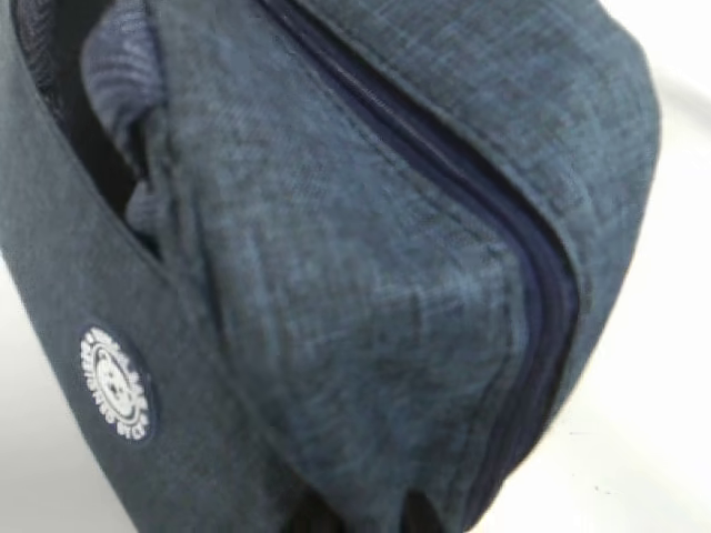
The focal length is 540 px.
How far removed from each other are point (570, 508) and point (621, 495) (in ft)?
0.076

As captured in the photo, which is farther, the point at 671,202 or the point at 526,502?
the point at 671,202

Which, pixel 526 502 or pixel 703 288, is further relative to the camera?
pixel 703 288

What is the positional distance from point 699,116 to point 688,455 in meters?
0.283

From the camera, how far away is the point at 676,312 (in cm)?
27.3

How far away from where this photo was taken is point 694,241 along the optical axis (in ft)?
1.017

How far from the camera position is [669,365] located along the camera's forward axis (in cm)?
25.2

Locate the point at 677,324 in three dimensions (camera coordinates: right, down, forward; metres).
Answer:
(0.156, 0.037, 0.268)

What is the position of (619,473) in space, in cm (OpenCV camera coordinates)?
(10.3, 8.7, 21.4)

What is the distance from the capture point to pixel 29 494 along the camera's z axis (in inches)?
6.91

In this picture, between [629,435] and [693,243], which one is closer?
[629,435]

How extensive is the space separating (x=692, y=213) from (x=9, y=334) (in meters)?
0.354

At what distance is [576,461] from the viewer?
0.702 feet

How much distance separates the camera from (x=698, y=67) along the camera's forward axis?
46.5cm

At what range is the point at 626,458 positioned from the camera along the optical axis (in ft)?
0.719

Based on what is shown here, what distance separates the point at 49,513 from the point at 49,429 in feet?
0.090

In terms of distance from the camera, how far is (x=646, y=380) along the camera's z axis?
0.800 ft

